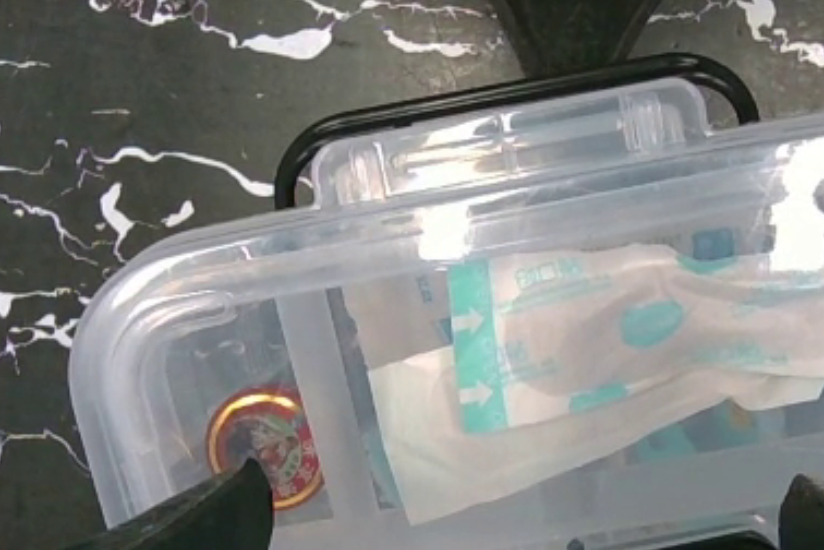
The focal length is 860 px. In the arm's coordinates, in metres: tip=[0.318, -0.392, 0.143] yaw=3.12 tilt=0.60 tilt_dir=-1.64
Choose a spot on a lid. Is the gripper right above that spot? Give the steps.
Lid: at (554, 335)
Going straight down, the gripper lands at: (519, 468)
Gap right in the image: about 0.006 m
Gap up in the image: about 0.025 m
Image right, in the arm's axes = (cos(yaw), sin(yaw)) = (cos(3.12), sin(3.12)) = (-1.000, 0.022)
Image up, in the arm's axes = (-sin(yaw), cos(yaw)) = (-0.022, -1.000)
Move = gap right * image right + gap up * image up = 0.006 * (-1.000, 0.022) + 0.025 * (-0.022, -1.000) = (-0.007, -0.025) m
Goal = tip + move = (0.318, -0.392) + (-0.007, -0.025) = (0.311, -0.417) m
Length of the move = sqrt((-0.007)^2 + (-0.025)^2) = 0.026 m
Lined up (within 0.02 m)? 0.026 >= 0.02, so no
